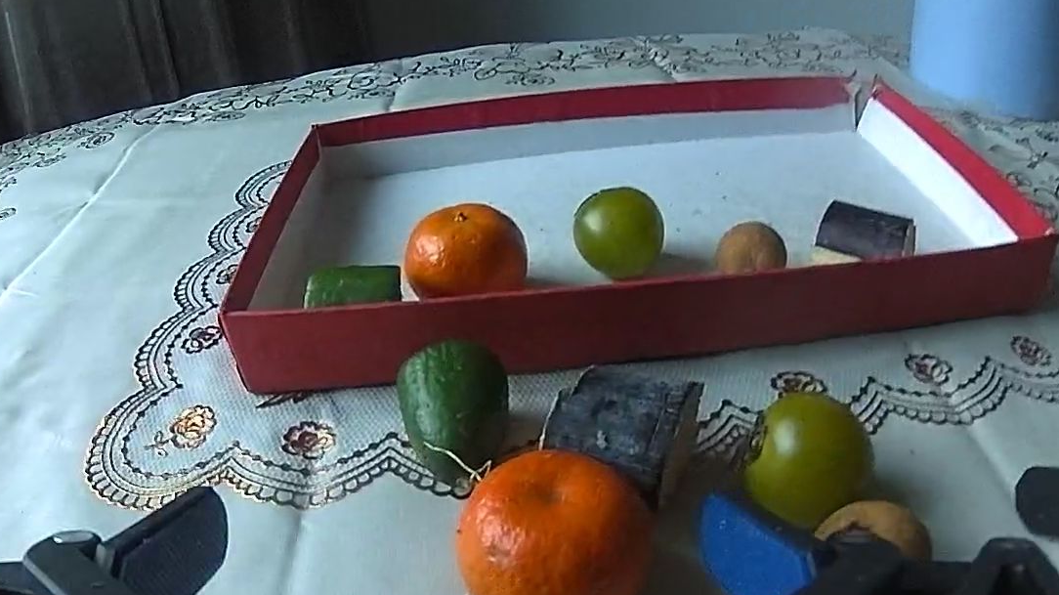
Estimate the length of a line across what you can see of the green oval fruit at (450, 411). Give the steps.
Actual size ≈ 3.0 cm
Edges: (404, 423), (508, 397)
Apparent size = √((508 - 404)² + (423 - 397)²) = 107 px
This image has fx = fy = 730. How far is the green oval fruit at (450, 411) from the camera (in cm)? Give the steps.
Depth = focal length × actual size / apparent size = 730 × 3.0 / 107 = 20.5 cm
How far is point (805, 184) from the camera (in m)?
0.332
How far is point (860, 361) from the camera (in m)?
0.224
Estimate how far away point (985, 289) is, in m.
0.222
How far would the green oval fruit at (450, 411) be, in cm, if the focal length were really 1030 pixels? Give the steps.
Depth = focal length × actual size / apparent size = 1030 × 3.0 / 107 = 28.9 cm
